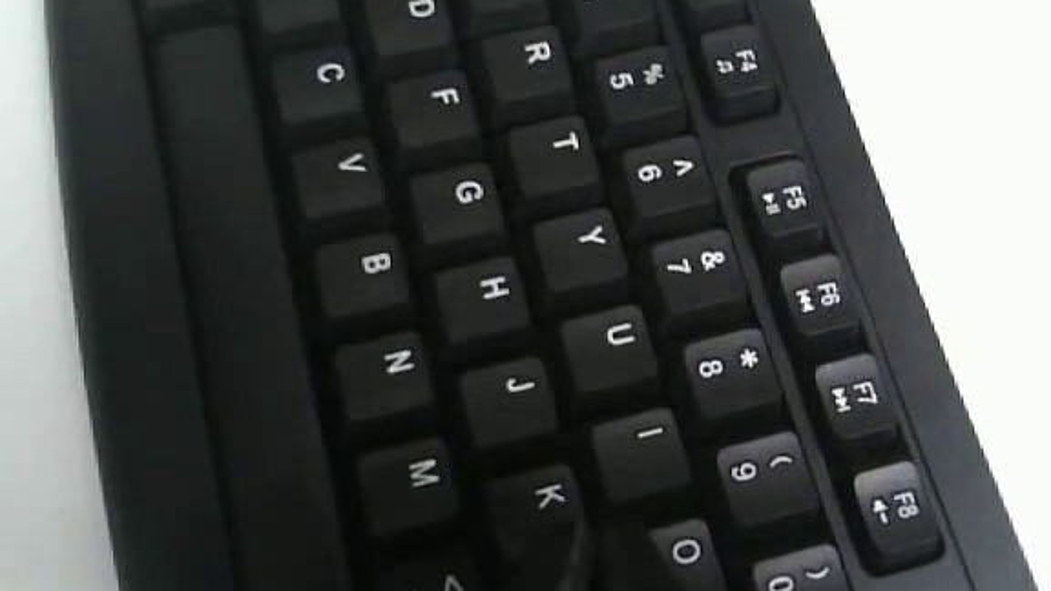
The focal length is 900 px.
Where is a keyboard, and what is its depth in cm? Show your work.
Position in the image: (457, 221)
Endpoints: (95, 419), (967, 419)
Span in the image = 967 - 95 = 872 px
Real span ≈ 15.0 cm
Depth = focal length · real span / span in the image = 900 · 15.0 / 872 = 15.5 cm
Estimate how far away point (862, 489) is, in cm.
14.9
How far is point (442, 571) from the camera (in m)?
0.143
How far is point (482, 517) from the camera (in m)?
0.146
